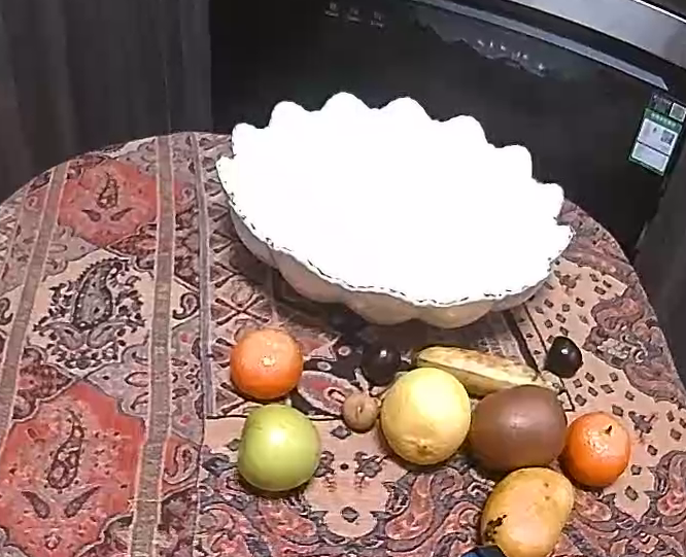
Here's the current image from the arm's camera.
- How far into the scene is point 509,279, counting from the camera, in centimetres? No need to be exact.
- That's 50 centimetres.
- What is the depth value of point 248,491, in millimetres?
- About 345 millimetres.
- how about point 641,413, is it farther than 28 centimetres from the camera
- yep
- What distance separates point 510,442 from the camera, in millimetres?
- 358 millimetres.
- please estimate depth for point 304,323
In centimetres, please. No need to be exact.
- That's 46 centimetres.
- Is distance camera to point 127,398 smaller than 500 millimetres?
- yep
